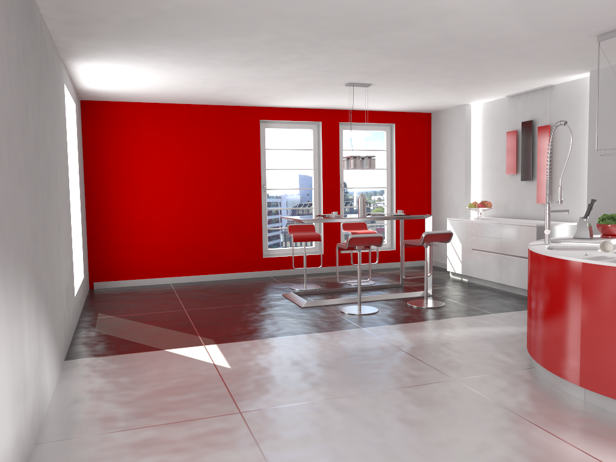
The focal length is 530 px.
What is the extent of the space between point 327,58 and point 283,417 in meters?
3.47

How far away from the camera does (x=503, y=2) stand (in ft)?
12.1

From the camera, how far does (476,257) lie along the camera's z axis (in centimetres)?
729

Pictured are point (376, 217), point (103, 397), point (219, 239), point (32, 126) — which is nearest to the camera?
point (32, 126)

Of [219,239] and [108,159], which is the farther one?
[219,239]

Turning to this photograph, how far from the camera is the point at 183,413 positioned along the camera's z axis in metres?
3.19

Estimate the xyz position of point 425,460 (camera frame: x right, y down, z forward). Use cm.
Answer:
(57, 112, 259)

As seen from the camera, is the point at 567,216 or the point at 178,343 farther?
the point at 567,216

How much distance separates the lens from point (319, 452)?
269cm

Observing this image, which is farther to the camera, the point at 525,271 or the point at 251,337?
the point at 525,271

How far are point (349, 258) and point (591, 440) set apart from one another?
6038mm

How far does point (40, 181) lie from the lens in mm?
3407

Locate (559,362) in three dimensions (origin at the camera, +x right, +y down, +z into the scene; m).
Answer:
(1.62, 0.85, 3.44)

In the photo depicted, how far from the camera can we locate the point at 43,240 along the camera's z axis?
11.3 feet

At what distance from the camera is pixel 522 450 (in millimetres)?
2679

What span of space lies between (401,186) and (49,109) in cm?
606

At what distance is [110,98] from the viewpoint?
7.21 m

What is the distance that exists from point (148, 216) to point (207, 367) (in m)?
4.11

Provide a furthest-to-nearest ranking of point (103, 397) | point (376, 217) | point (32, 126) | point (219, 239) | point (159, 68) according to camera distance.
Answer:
point (219, 239)
point (376, 217)
point (159, 68)
point (103, 397)
point (32, 126)

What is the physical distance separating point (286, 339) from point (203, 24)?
2.70 metres

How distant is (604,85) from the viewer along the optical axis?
580 centimetres

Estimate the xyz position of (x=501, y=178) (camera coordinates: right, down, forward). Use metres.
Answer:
(2.81, -0.76, 7.75)

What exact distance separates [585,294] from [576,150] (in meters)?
3.86
